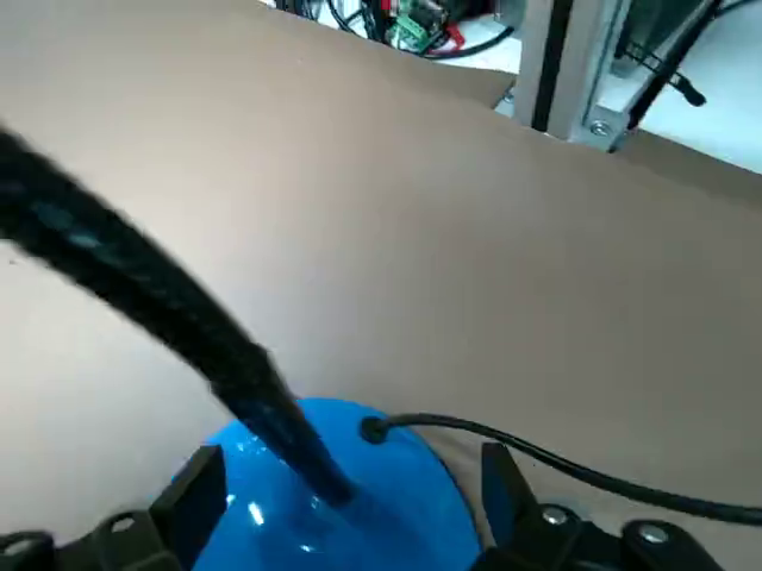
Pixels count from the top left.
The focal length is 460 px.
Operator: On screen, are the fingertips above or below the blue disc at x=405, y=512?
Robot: The fingertips appear above the blue disc at x=405, y=512 in the photo.
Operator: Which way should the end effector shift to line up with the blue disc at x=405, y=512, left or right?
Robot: For the blue disc at x=405, y=512, it's right.
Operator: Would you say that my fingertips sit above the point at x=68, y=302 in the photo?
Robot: No.
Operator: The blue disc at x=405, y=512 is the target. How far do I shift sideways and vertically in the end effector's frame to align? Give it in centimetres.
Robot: The gripper should go 1.7 cm right and 2.7 cm down.
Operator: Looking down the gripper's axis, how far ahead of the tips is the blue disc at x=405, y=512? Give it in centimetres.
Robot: Estimated 0.6 cm.
